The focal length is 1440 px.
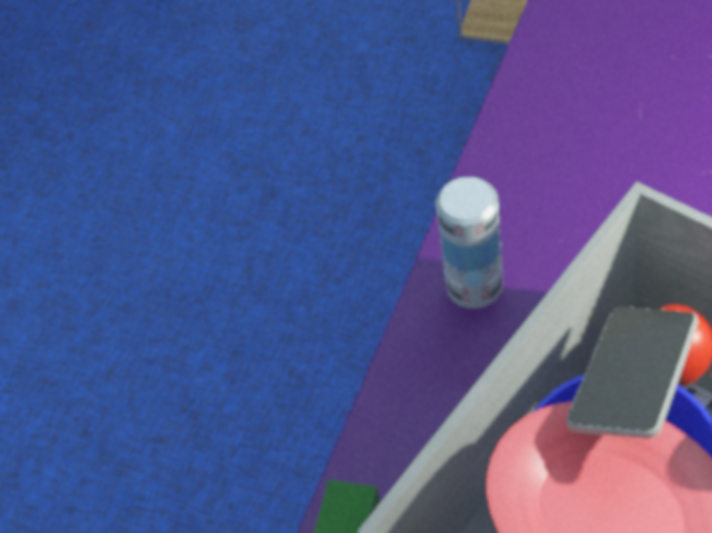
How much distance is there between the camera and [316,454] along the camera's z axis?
7.086 ft

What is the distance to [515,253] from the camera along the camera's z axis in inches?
53.57

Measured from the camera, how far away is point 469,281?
1.29m

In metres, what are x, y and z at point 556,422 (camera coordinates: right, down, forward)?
(0.153, 0.119, 1.084)

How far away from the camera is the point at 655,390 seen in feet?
3.50

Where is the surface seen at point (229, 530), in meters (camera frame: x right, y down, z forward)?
(-0.186, 0.388, 2.103)

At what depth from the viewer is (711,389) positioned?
48.99 inches

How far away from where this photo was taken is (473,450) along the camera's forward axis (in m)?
1.12

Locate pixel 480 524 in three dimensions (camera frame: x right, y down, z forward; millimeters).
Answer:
(105, 217, 1196)

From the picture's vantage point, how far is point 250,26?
271.6cm

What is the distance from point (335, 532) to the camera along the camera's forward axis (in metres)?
1.17

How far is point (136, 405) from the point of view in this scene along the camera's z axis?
2252 mm
